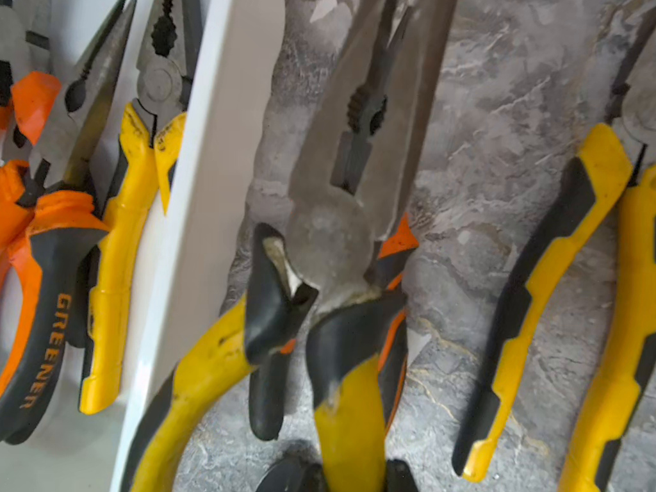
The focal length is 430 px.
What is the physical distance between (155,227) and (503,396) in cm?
15.5

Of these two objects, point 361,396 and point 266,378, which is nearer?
point 361,396

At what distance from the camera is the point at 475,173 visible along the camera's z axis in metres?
0.161

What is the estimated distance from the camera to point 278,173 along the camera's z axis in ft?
0.598

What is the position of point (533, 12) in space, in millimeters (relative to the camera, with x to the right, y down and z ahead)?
(76, -80, 152)

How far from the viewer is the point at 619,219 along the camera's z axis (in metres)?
0.141

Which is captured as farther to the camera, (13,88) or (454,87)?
(13,88)

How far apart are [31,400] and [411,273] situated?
159 millimetres

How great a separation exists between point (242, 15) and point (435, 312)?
11.8cm

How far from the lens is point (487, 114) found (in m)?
0.158

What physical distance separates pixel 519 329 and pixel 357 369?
0.307 ft

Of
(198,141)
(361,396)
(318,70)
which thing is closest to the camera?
(361,396)

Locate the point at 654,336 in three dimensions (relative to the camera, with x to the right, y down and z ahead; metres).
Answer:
(0.108, 0.028, 0.134)

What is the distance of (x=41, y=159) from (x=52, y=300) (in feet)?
0.167

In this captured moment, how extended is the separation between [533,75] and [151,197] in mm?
160

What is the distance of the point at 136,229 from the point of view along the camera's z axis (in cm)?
19.0

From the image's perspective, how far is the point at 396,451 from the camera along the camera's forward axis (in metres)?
0.176

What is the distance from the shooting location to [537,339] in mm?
158

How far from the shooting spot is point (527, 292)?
14.4 cm

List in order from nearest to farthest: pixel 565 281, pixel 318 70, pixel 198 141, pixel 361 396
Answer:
pixel 361 396, pixel 198 141, pixel 565 281, pixel 318 70

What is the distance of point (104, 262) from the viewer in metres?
0.188

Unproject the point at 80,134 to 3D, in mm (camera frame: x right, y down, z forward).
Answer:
(-95, -40, 174)
